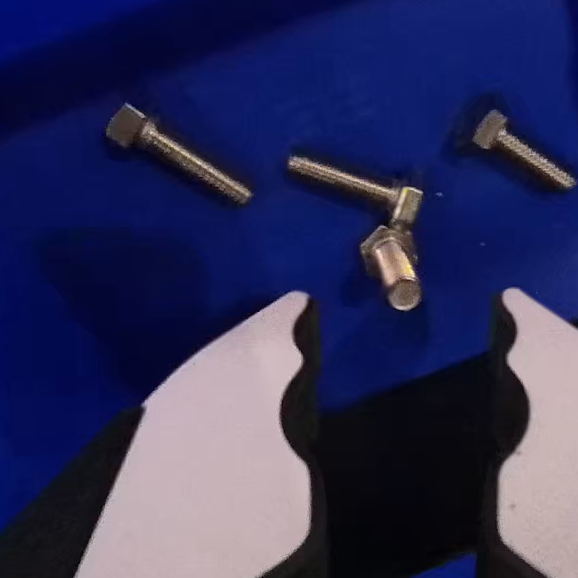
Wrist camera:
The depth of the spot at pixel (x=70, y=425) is 0.171m.
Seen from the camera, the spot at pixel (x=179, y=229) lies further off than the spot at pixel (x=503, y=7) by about 0.025m.
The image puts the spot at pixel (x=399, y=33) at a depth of 0.159m.
